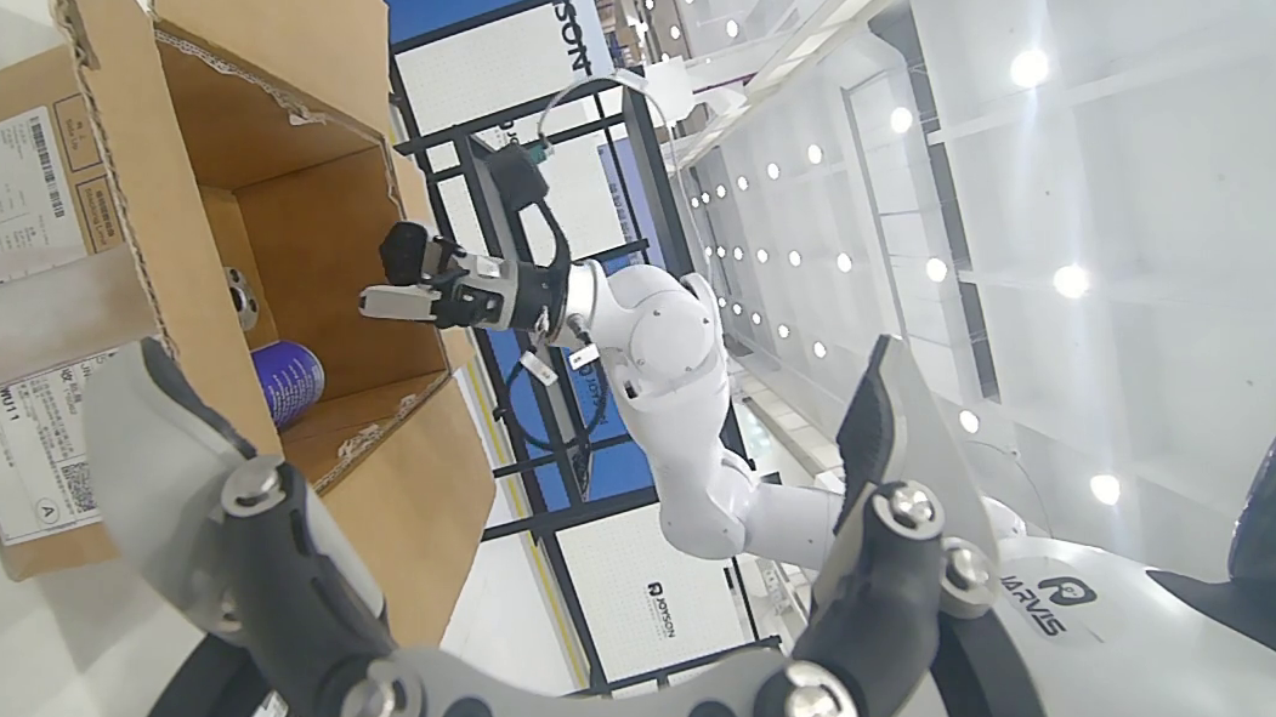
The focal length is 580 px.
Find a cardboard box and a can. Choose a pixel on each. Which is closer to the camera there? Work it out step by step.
Cardboard box: at (220, 132), depth ≈ 40.2 cm
Can: at (290, 373), depth ≈ 44.4 cm
Comparison: 40.2 < 44.4
Closer: cardboard box
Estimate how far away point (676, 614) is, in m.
3.638
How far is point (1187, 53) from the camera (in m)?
2.252
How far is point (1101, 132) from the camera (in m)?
2.767
